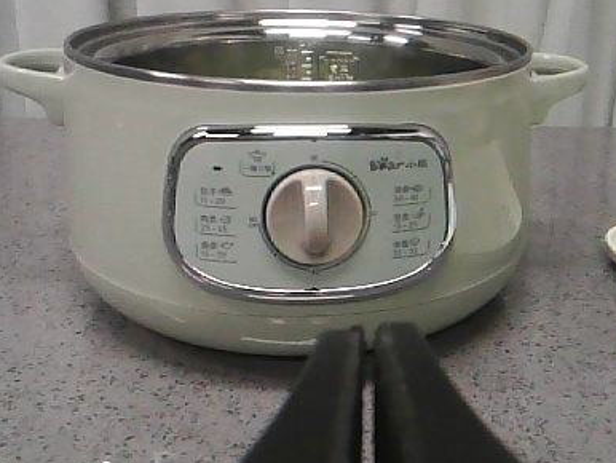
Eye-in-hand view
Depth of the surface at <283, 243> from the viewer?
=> 31.3 cm.
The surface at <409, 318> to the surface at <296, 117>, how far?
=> 10.4 cm.
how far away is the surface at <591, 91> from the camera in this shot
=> 77.6 cm.
